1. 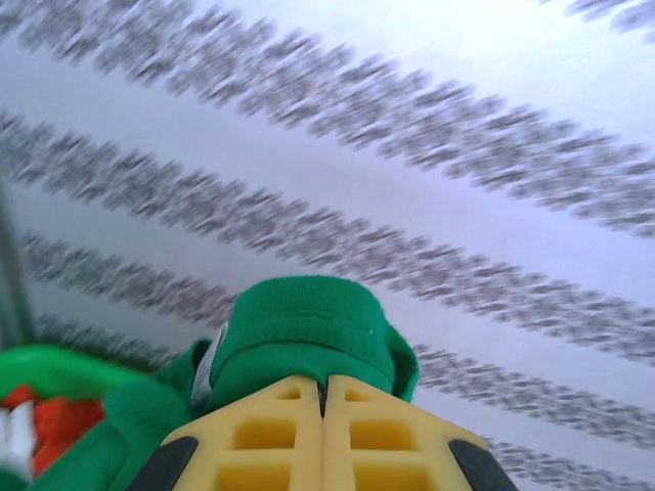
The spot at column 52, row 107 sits thirty-five centimetres from the camera.
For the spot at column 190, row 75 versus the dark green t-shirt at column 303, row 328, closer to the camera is the dark green t-shirt at column 303, row 328.
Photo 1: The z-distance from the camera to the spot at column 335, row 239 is thirty-nine centimetres.
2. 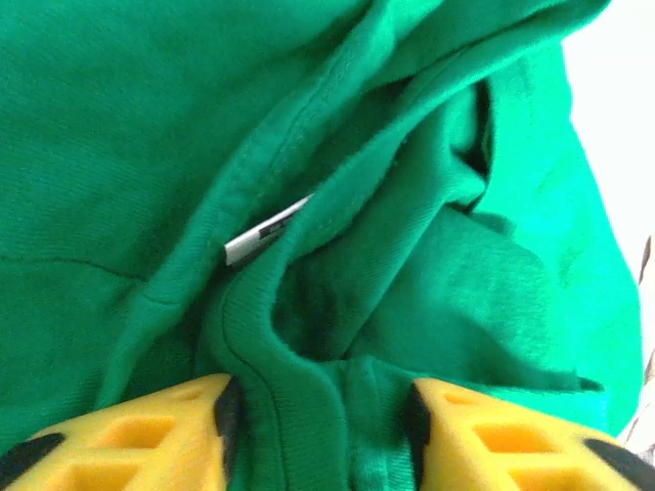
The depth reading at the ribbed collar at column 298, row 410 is eight centimetres.
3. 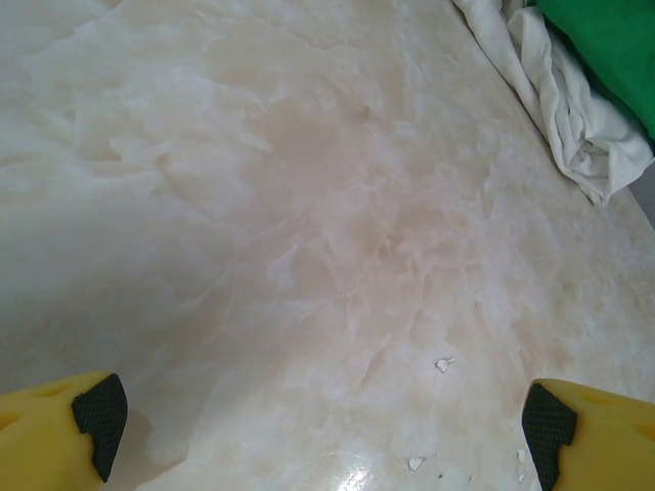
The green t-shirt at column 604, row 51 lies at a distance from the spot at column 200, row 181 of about thirty-six centimetres.
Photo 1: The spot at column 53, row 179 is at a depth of thirty-nine centimetres.
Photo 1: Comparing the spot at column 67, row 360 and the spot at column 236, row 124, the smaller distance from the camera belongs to the spot at column 236, row 124.
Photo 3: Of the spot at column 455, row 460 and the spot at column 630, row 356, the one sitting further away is the spot at column 630, row 356.
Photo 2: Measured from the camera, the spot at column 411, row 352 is ten centimetres away.
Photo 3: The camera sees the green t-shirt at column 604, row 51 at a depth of thirty-four centimetres.
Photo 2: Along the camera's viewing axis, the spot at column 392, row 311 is eleven centimetres out.
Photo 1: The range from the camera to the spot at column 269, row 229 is forty centimetres.
